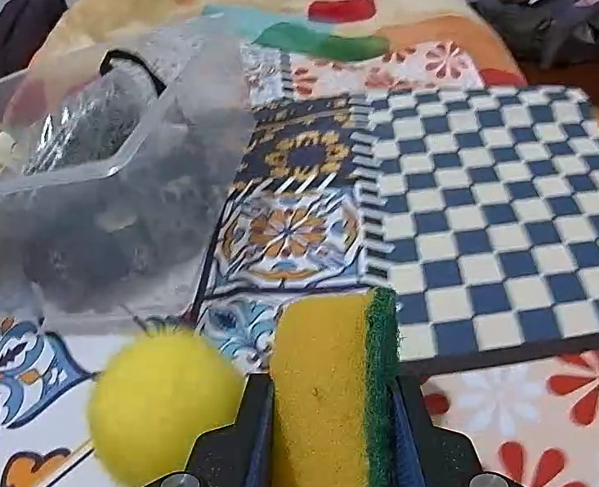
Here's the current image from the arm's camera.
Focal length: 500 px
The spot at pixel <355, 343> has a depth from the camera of eleven centimetres.
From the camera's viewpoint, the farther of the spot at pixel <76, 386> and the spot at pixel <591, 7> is the spot at pixel <591, 7>.
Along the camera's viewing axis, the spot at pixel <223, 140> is twenty-four centimetres out.
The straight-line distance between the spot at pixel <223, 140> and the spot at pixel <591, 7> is one hundred thirty-one centimetres.
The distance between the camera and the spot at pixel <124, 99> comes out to twenty centimetres.
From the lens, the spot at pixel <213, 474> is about eight centimetres away.
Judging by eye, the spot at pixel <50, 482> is fifteen centimetres from the camera.
